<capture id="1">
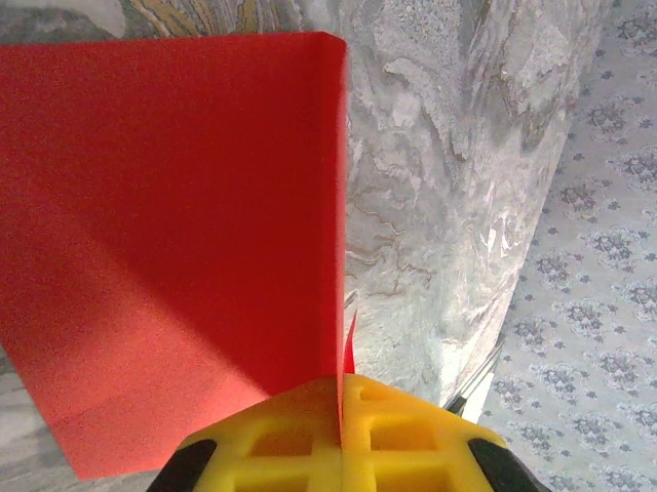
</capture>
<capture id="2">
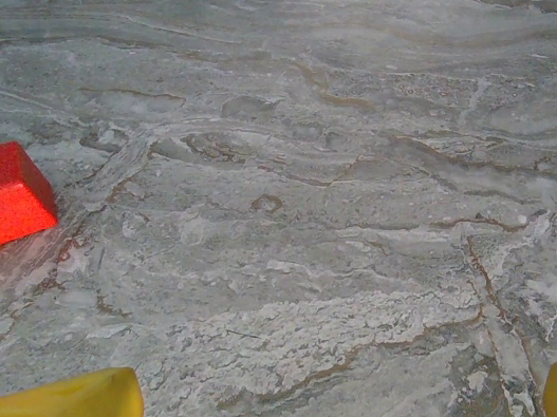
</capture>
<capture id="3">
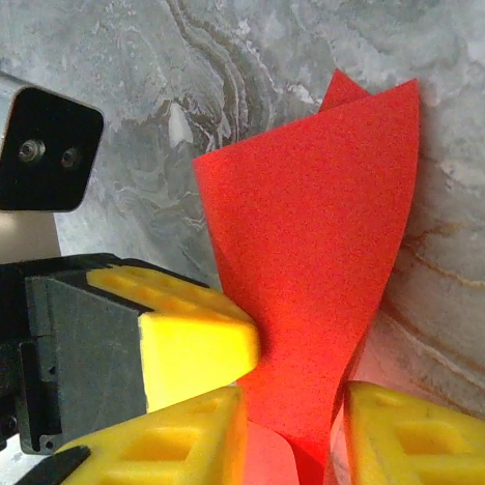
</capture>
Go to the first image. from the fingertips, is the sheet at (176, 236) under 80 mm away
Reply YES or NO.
YES
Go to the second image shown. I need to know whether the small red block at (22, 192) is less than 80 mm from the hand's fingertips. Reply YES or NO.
NO
